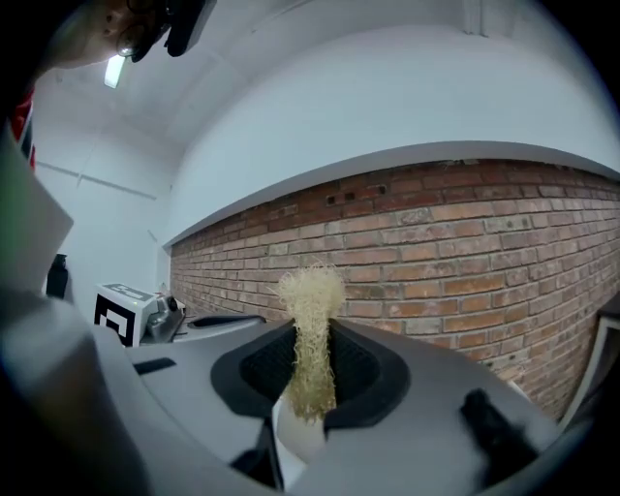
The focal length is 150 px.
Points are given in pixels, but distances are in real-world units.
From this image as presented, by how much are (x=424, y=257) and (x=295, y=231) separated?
19.60 inches

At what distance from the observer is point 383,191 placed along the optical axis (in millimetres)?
480

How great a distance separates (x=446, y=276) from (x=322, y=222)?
0.476 meters

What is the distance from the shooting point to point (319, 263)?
557 millimetres

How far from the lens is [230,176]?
2.376 feet

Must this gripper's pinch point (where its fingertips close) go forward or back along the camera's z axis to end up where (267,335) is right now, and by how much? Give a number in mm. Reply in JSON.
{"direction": "back", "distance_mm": 30}

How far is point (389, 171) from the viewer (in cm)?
47.4

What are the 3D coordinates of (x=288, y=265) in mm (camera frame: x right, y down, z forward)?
(-103, 77, 623)

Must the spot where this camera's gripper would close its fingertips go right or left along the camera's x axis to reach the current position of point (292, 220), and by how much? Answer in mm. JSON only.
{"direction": "left", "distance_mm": 83}

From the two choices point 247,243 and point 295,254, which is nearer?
point 295,254

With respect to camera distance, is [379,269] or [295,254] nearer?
[379,269]

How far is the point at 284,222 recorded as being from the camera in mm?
668

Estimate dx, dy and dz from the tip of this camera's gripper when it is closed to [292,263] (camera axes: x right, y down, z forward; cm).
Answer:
(-7.8, 1.1, 51.0)

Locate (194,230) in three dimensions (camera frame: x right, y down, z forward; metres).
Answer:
(-0.974, -0.149, 1.016)

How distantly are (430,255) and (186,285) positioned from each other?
72.96 inches

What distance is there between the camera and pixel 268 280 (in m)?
0.664

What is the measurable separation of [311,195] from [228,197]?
0.451 meters

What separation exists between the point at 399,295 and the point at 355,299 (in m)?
0.148

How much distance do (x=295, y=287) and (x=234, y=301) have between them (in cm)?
84.5

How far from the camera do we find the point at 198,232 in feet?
3.775

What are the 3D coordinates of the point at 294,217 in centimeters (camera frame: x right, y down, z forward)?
(-8.1, -13.8, 64.6)

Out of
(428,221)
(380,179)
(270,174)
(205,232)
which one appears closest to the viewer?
(428,221)

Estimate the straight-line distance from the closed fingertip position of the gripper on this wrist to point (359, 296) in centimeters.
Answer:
41.6

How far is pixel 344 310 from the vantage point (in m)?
0.486

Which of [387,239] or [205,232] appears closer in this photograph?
[387,239]

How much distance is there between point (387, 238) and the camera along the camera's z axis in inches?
18.04

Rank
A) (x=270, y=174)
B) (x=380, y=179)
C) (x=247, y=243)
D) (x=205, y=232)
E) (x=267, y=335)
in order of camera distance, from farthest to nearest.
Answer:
1. (x=205, y=232)
2. (x=247, y=243)
3. (x=270, y=174)
4. (x=380, y=179)
5. (x=267, y=335)
